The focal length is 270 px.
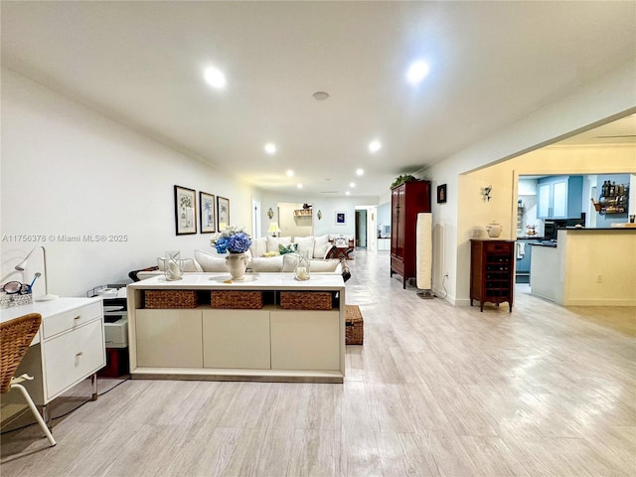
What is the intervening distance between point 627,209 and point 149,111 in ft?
27.3

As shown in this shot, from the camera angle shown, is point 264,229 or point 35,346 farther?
point 264,229

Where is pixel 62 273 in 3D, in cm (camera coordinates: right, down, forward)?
(-230, 32, 240)

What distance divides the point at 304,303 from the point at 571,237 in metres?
4.66

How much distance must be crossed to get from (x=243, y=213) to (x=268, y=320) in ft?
18.8

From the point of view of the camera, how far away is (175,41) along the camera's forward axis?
5.43 feet

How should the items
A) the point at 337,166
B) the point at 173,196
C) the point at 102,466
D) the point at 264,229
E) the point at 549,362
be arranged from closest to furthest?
the point at 102,466 < the point at 549,362 < the point at 173,196 < the point at 337,166 < the point at 264,229

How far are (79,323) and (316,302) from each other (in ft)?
5.64

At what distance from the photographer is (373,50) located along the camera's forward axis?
172 centimetres

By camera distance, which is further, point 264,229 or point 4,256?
point 264,229

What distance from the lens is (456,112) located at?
2.72m

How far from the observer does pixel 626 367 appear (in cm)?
244

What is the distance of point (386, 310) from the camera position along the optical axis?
13.5 ft

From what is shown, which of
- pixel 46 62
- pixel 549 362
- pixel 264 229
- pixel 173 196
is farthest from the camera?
pixel 264 229

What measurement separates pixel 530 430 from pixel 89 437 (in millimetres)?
2782

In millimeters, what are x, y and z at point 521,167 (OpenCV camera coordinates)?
(3246, -1135, 4270)

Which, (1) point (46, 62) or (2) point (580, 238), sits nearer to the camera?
(1) point (46, 62)

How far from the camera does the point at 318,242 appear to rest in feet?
26.0

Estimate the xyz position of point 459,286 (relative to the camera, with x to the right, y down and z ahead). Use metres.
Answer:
(2.29, 0.78, 4.33)

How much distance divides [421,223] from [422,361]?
2940mm

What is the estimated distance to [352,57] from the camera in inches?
70.8

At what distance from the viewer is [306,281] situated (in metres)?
2.36

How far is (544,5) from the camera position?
1.37 meters
